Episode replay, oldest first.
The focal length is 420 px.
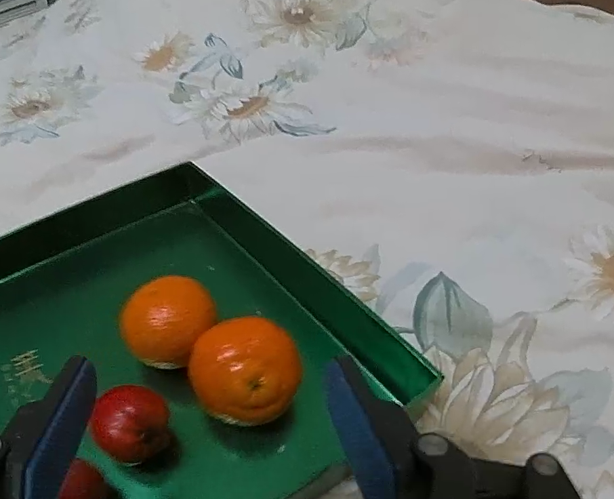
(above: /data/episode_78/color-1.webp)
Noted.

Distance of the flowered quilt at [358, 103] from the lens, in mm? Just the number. 384
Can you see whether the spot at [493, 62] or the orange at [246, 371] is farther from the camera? spot at [493, 62]
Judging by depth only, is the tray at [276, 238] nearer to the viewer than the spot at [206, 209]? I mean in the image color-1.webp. Yes
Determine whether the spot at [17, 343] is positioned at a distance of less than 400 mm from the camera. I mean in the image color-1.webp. Yes
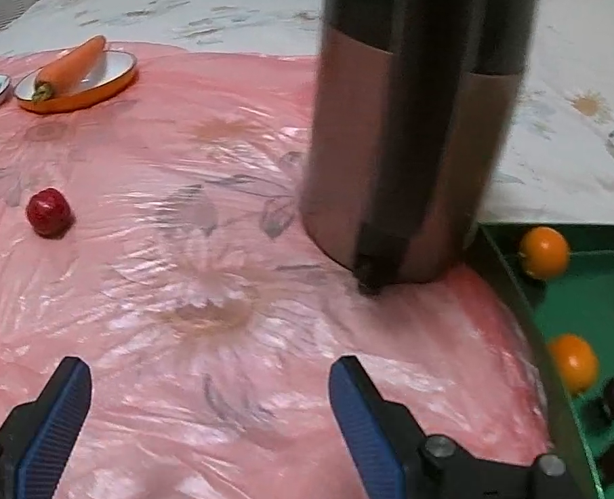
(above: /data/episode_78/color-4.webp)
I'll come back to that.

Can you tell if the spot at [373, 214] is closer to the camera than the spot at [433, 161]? No
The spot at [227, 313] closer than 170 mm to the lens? No
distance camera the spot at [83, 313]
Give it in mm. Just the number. 219
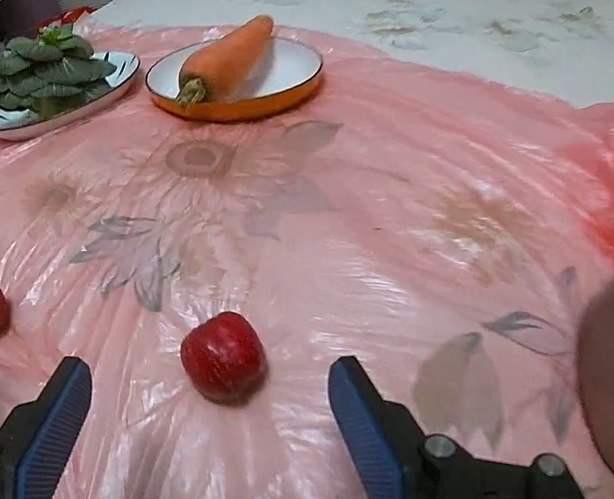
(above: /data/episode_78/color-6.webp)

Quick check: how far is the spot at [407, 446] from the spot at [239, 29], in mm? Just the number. 409
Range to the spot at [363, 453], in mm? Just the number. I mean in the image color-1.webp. 87
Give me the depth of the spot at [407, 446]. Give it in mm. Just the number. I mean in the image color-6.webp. 80
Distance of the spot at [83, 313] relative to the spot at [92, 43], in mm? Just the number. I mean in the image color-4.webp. 463
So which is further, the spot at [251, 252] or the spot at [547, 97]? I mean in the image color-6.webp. spot at [547, 97]
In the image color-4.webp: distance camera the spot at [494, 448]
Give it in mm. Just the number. 180
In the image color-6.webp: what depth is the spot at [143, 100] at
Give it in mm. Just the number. 356
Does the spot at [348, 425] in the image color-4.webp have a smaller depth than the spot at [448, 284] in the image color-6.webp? Yes
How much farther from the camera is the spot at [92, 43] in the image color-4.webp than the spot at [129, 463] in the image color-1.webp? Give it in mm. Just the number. 355
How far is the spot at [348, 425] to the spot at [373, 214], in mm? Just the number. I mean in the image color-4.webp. 110
